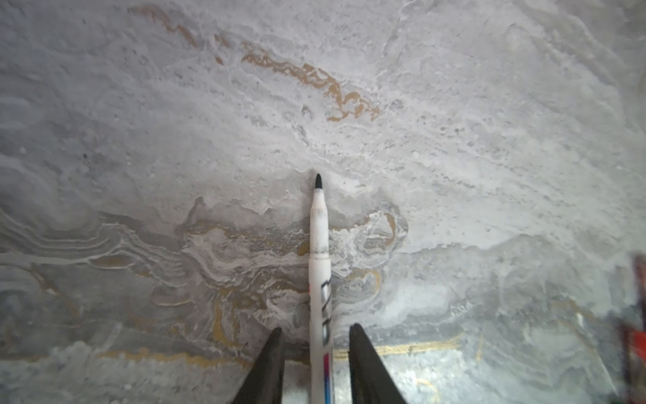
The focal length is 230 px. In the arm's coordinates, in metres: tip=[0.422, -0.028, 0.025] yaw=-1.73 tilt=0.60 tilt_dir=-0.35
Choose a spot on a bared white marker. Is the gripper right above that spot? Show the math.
Bared white marker: at (319, 279)
Where the gripper would land: (317, 334)
Error right in the picture ≈ 0.001 m
Error up in the picture ≈ 0.021 m
Picture right, in the arm's axes = (cos(yaw), sin(yaw)) = (cos(-1.73), sin(-1.73)) = (-0.159, -0.987)
Picture up, in the arm's axes = (-sin(yaw), cos(yaw)) = (0.987, -0.159)
Move = error right × picture right + error up × picture up = 0.001 × (-0.159, -0.987) + 0.021 × (0.987, -0.159) = (0.021, -0.004) m
New position = tip + move = (0.422, -0.028) + (0.021, -0.004) = (0.443, -0.032) m
Length of the move = √(0.021² + (-0.004)²) = 0.021 m
Lined up (within 0.02 m)? 0.021 ≥ 0.02, so no
